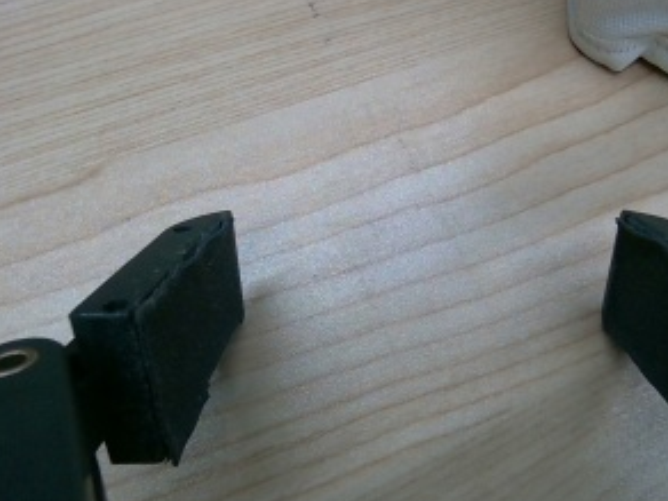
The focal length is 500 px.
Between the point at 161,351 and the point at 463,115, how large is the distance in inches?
3.58

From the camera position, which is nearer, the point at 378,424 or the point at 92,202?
the point at 378,424

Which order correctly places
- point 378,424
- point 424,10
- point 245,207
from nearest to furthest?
point 378,424
point 245,207
point 424,10

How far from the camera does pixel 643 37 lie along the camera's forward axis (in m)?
0.116

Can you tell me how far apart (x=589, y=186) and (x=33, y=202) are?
128 millimetres

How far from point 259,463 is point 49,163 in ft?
0.283

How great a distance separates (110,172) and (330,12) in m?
0.073

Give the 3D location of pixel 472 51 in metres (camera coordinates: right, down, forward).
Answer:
(0.038, -0.054, 0.131)

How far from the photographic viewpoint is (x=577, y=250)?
0.104 metres

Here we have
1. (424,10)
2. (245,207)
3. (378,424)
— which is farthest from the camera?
(424,10)

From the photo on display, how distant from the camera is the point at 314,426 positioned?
0.093m

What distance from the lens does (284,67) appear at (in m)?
0.133

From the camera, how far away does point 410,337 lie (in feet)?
0.324

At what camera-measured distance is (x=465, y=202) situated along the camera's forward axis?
0.365 feet

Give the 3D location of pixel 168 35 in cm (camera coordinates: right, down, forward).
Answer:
(-4.5, -5.9, 14.2)

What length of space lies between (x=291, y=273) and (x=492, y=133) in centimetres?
6.0

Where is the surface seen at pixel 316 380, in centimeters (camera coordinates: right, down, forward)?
(-0.3, 2.5, 9.7)

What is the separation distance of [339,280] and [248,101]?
2.15 inches

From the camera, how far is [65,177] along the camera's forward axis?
4.84 inches

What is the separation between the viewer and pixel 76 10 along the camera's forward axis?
14.8 cm

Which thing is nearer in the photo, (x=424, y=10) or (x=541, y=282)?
(x=541, y=282)

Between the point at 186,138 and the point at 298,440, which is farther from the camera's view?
the point at 186,138

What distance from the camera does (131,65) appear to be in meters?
0.137
